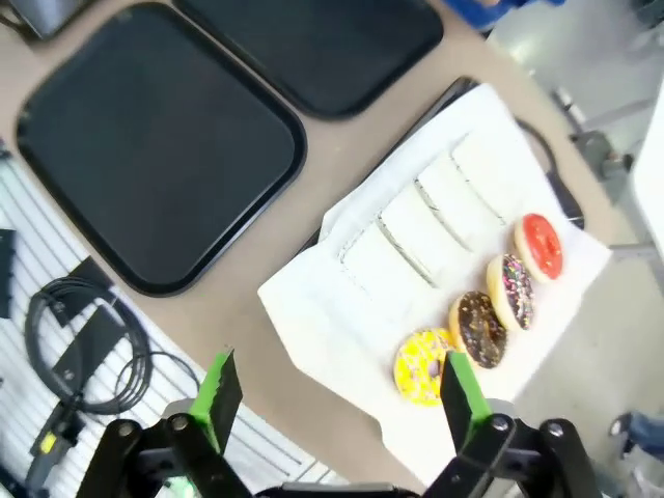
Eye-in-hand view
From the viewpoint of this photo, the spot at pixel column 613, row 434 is 125cm away.
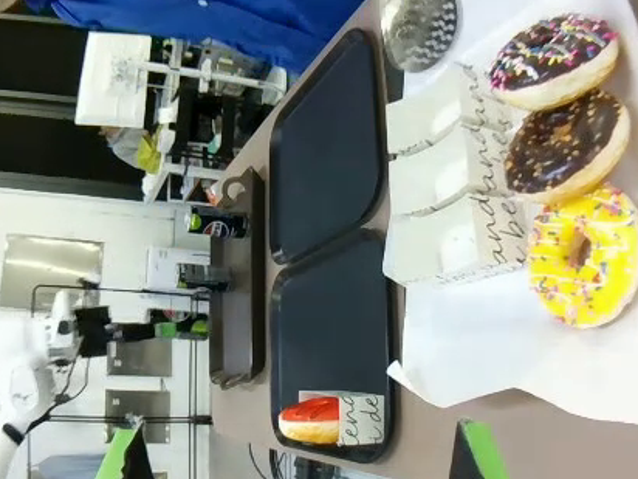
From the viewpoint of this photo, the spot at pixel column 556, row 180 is 32cm away.
